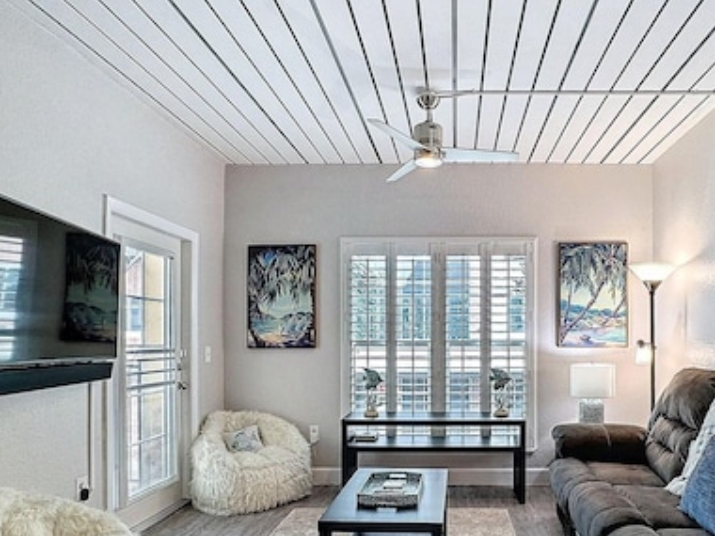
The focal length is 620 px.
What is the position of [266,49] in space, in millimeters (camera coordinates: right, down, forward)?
(-410, -1031, 3210)

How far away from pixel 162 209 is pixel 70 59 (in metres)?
1.14

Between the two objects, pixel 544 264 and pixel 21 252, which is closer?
pixel 21 252

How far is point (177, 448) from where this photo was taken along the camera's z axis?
459 centimetres

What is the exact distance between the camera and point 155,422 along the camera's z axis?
4.36 meters

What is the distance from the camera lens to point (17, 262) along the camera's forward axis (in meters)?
2.63

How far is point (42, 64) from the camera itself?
3.26 m

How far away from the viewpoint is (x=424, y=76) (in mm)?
3404

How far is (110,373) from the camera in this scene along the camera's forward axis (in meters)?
3.36

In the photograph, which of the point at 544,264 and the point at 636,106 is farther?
the point at 544,264

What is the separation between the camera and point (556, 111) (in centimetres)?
381

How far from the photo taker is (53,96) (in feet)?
10.9

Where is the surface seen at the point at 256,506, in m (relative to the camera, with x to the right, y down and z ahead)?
(-0.69, 1.68, 4.32)

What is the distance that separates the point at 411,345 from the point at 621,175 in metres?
2.22

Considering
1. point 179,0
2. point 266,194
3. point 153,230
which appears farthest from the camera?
point 266,194

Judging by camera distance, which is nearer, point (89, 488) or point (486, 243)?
point (89, 488)

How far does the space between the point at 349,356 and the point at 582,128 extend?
98.6 inches

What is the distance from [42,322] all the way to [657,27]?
2.94 m

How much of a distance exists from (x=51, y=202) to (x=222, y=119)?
4.39 ft

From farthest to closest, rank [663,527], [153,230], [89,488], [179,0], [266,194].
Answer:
[266,194] > [153,230] > [89,488] > [179,0] > [663,527]

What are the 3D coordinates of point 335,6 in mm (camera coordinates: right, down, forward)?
(-67, -1082, 2774)

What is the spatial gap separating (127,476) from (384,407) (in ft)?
6.44

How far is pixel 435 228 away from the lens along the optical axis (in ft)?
16.7
